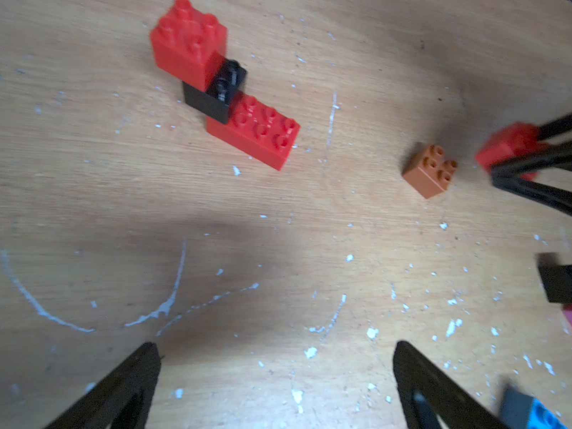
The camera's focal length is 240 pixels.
With the wrist camera held in place, toward which side should the red square brick @ (188, 45) be moved to centre it horizontally in the image?
=> right
Tell me: which way should the gripper move sideways to avoid the black brick @ (216, 93), left or right?
=> right
For reaching the red square brick @ (188, 45), does the long red brick @ (256, 130) go up or down in the picture?
=> up
Should the gripper be moved down or up in the picture so that it moves away from the black brick @ (216, 93)?
=> down
